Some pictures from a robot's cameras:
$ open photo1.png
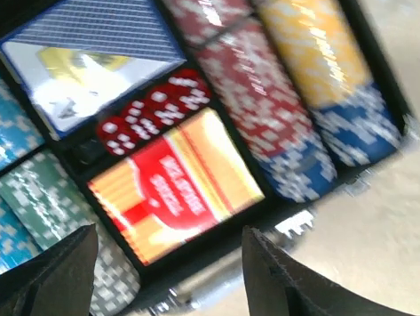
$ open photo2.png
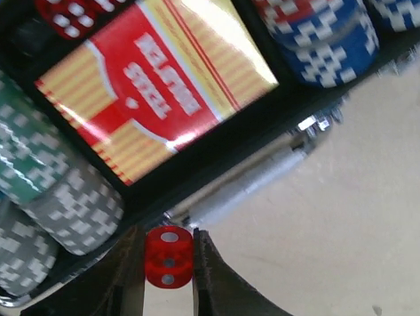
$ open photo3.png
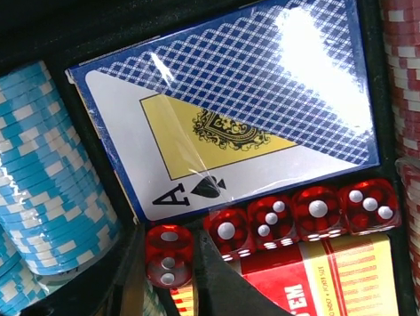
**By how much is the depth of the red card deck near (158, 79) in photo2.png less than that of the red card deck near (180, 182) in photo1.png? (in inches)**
2.6 in

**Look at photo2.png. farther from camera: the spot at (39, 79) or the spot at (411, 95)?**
The spot at (411, 95)

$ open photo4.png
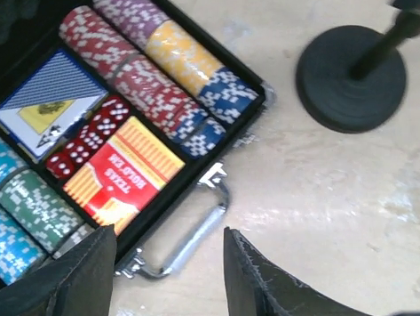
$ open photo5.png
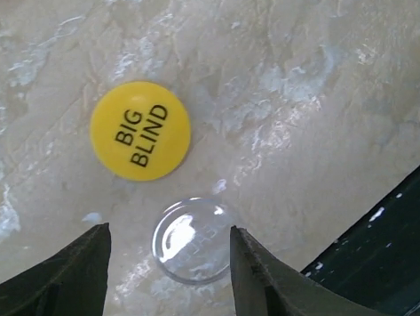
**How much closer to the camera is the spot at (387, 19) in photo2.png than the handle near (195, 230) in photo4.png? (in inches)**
7.0 in

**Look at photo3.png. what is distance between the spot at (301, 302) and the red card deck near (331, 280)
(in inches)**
About 0.6 in

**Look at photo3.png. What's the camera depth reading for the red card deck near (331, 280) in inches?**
About 6.2 in

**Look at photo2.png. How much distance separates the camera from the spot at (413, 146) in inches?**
About 9.7 in

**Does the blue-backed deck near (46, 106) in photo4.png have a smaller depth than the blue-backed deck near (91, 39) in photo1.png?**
No

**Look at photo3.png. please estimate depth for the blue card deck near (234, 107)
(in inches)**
About 5.0 in

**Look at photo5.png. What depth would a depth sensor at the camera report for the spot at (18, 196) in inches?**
About 7.7 in

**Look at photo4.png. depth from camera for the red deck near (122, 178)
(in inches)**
About 13.3 in

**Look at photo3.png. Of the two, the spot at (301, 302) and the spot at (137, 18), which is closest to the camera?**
The spot at (137, 18)

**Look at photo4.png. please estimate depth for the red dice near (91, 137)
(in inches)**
About 13.4 in

